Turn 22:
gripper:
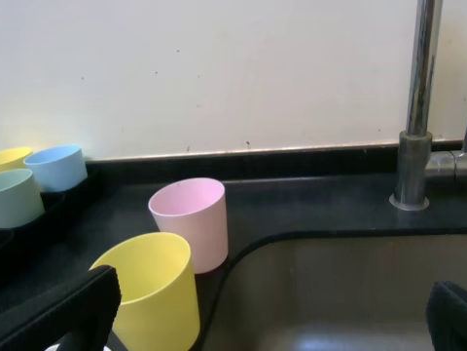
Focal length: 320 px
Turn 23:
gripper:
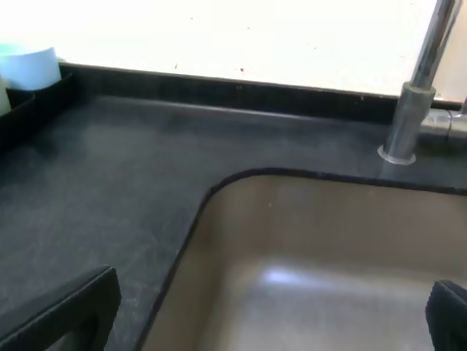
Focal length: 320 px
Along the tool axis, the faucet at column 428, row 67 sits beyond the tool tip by 29cm.
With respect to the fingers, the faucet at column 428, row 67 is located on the right.
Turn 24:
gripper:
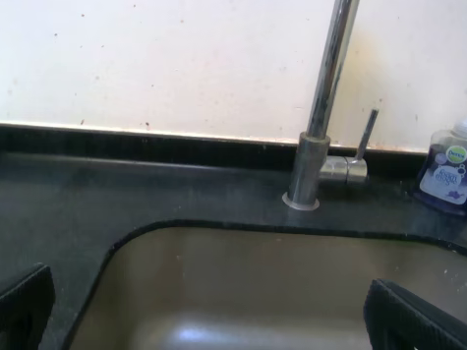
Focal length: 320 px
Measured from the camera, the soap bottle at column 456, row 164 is 41cm away.
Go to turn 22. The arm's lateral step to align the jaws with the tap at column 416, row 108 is 16cm to the right.
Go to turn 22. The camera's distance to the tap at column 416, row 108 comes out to 36cm.
